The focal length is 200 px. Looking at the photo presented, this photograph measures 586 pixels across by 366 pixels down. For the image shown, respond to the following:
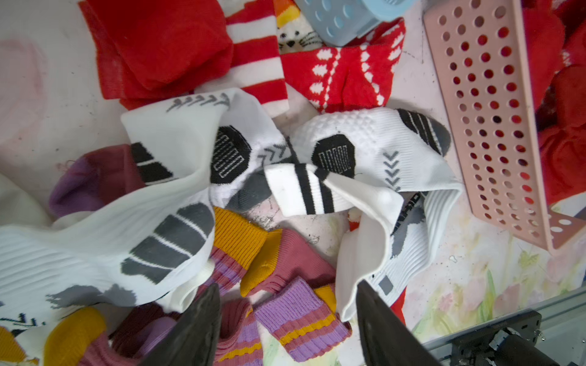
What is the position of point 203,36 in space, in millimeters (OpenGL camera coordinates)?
(-55, 85, -131)

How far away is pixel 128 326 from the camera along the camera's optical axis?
0.192m

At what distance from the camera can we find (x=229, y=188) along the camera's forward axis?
176 mm

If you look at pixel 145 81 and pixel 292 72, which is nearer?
pixel 145 81

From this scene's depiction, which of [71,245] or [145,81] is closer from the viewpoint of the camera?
[71,245]

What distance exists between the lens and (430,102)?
0.248 meters

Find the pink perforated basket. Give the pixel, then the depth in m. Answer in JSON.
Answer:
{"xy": [485, 111], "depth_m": 0.211}

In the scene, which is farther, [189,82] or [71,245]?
[189,82]

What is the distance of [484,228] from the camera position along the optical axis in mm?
314

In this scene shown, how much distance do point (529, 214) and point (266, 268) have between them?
29.0 centimetres

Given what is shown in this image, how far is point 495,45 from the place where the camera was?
0.580 feet

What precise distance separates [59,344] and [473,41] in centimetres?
39.8

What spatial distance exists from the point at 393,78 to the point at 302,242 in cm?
20.0

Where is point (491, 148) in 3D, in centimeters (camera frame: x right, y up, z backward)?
(22.2, 3.0, -22.4)

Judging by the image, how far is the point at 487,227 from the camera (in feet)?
1.034

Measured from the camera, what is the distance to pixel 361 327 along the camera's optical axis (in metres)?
0.089

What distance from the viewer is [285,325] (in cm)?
24.8

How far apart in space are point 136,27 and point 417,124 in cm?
25.8
